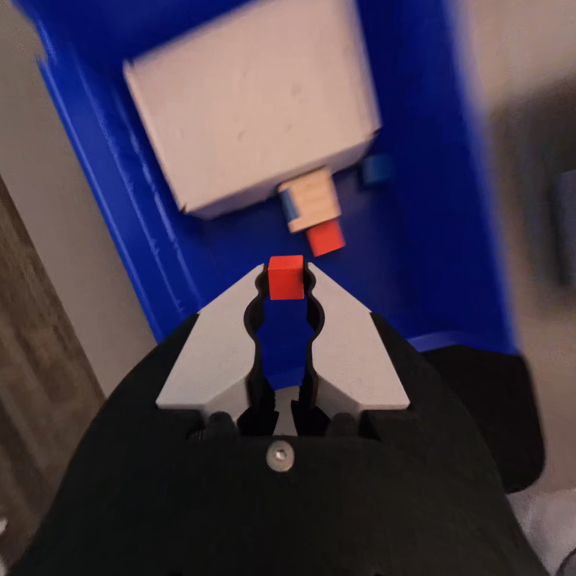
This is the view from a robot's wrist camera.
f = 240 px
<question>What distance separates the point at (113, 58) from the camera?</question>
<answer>6.7 in.</answer>
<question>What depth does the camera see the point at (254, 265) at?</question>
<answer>9.8 in.</answer>
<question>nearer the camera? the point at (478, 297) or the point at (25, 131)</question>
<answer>The point at (478, 297).</answer>
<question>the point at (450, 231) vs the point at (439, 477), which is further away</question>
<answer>The point at (450, 231).</answer>
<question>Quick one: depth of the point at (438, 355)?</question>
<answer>9.2 in.</answer>
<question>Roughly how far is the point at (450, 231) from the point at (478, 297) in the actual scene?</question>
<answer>1.9 in.</answer>
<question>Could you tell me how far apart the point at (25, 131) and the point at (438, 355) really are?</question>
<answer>18.3 in.</answer>
